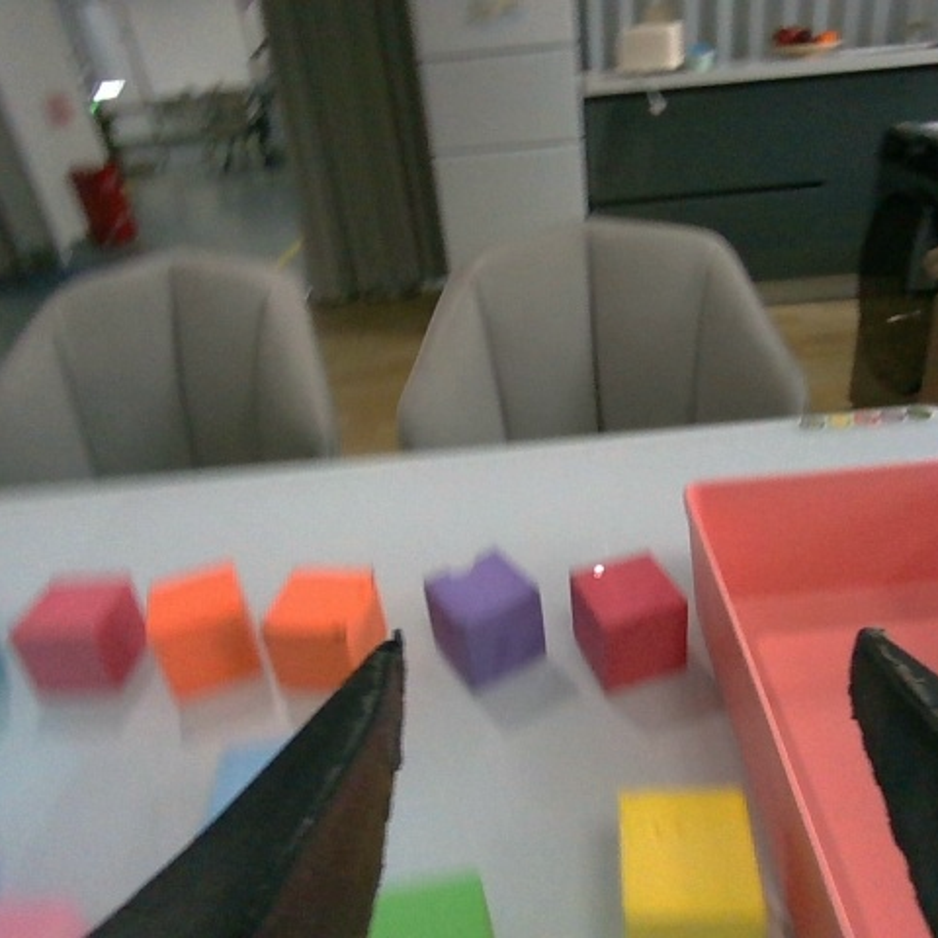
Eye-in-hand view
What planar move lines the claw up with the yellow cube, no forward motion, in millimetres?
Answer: Shift 61 mm right and 241 mm down.
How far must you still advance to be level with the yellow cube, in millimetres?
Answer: About 137 mm.
